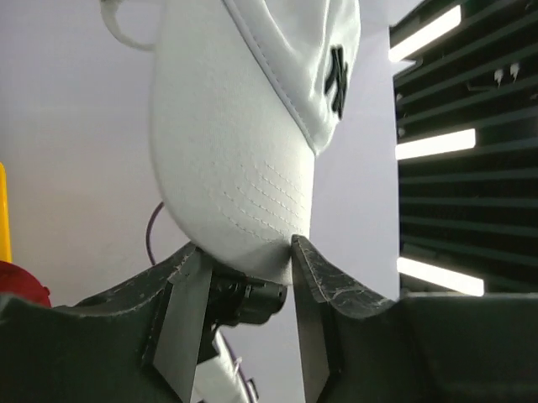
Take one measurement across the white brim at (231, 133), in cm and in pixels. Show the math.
Real span ≈ 9.3 cm
Edges: (227, 265), (236, 27)
Span in pixels = √((236 − 227)² + (265 − 27)²) = 238 px
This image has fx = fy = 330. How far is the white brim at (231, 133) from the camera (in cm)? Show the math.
Distance from the camera = focal length × real span / span in pixels = 330 × 9.3 / 238 = 12.9 cm
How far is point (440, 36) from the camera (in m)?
2.020
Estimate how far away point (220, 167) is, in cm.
12.4
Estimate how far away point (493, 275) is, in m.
1.943
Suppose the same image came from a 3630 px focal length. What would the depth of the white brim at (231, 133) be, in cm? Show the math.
Distance from the camera = focal length × real span / span in pixels = 3630 × 9.3 / 238 = 141.8 cm
